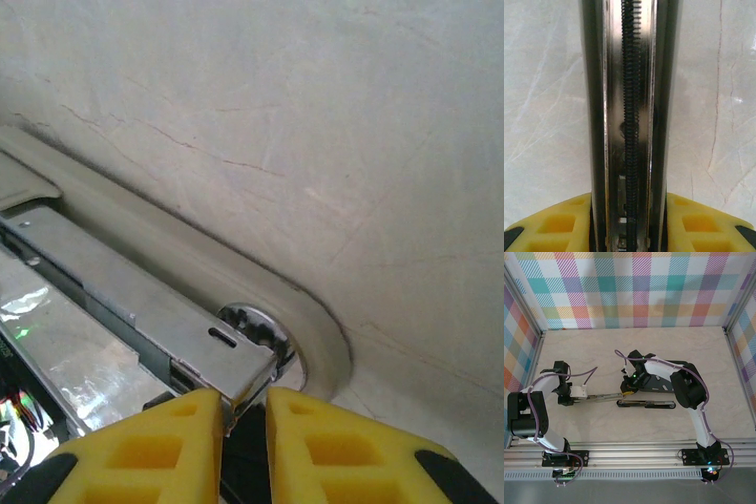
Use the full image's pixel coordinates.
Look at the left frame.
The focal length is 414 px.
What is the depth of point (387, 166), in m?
0.072
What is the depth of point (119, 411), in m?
0.235
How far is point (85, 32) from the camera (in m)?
0.112
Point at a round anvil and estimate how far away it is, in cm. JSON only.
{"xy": [269, 331], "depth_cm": 9.5}
